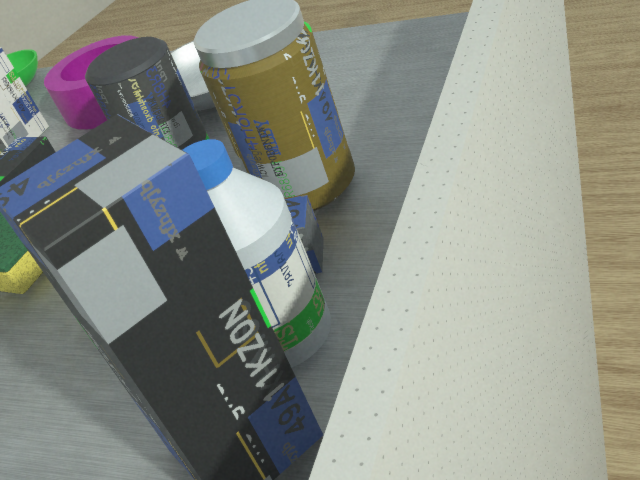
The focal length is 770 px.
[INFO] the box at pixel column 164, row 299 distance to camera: 13 in
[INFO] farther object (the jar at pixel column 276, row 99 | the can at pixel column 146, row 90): The can
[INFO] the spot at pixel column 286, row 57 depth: 20 in
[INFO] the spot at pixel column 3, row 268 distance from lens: 24 in
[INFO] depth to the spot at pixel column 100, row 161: 13 in
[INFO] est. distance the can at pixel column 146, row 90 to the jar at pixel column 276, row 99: 6 in
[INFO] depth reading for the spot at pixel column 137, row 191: 12 in
